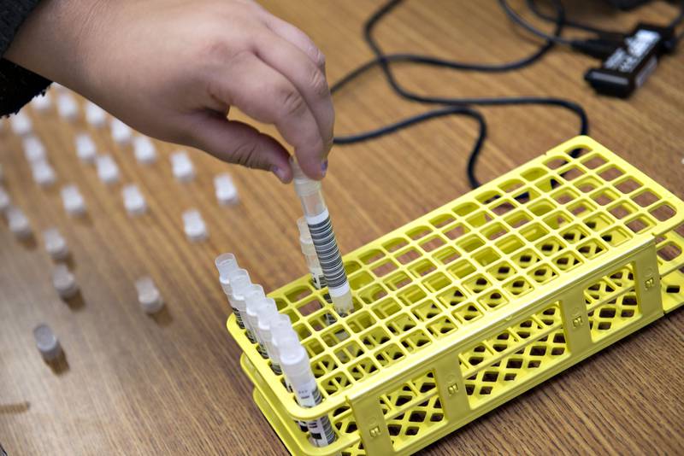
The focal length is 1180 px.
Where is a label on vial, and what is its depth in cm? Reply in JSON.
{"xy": [327, 249], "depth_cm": 47.8}
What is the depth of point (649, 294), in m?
0.50
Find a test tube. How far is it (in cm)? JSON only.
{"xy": [324, 240], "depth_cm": 47.6}
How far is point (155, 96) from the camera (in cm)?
44.8
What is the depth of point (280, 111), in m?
0.43
